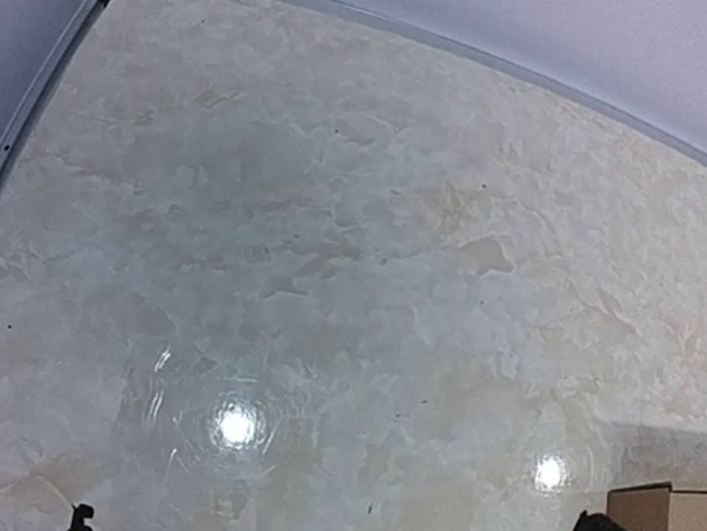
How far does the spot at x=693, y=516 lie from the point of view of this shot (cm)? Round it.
28 cm

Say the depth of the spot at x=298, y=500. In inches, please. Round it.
11 in

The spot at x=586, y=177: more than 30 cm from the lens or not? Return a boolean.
True

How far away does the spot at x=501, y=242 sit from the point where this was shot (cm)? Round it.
39 cm

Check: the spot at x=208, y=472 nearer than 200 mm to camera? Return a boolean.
False

